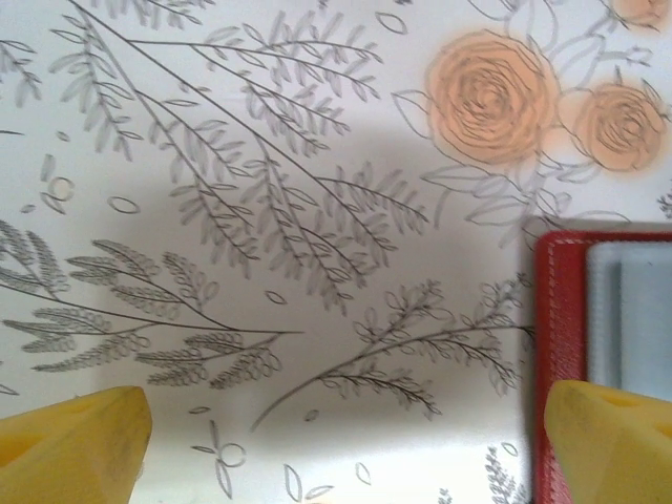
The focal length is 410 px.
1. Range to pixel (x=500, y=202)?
The distance between the camera and pixel (x=500, y=202) comes out to 0.118 m.
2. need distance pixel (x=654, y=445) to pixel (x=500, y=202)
The distance of pixel (x=654, y=445) from pixel (x=500, y=202) is about 0.071 m.
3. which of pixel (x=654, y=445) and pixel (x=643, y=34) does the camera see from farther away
Out of pixel (x=654, y=445) and pixel (x=643, y=34), the one further from the camera is pixel (x=643, y=34).
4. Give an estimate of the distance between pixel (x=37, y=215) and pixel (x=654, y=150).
The distance of pixel (x=37, y=215) from pixel (x=654, y=150) is about 0.177 m.
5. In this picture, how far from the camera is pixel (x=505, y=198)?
Pixel (x=505, y=198) sits 0.118 m from the camera.
